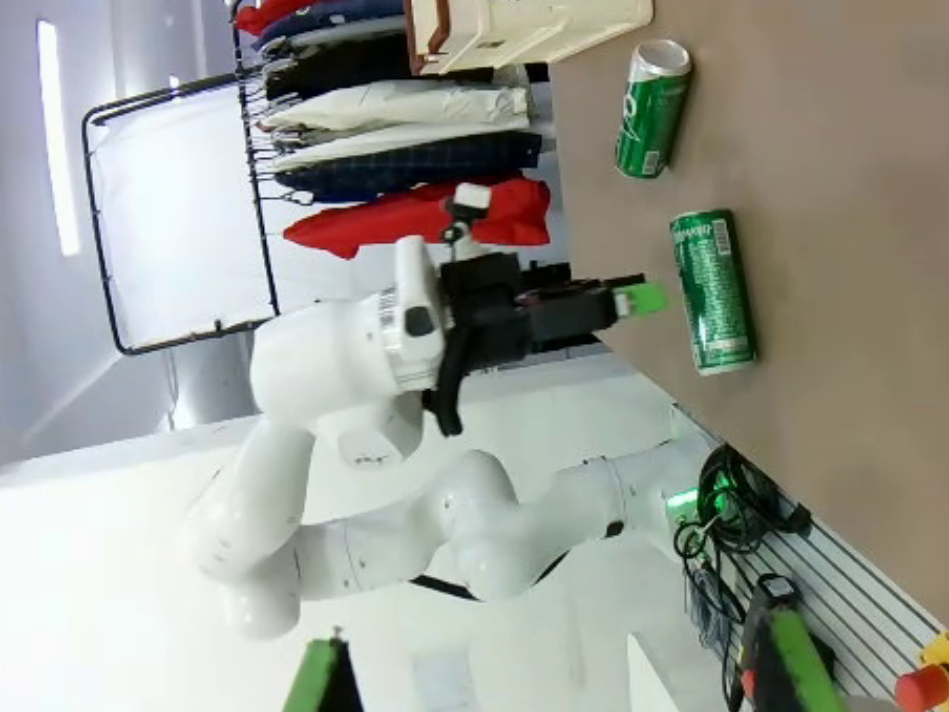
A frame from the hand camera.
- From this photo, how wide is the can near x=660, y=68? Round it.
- around 0.05 metres
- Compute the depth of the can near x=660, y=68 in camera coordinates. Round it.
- around 0.60 metres
